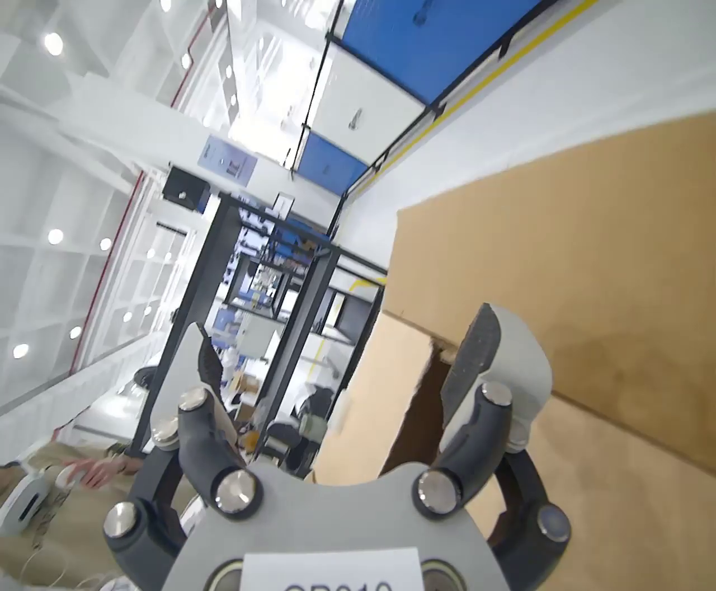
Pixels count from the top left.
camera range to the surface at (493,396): 7 cm
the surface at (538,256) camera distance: 14 cm
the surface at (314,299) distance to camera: 81 cm
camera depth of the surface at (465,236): 20 cm
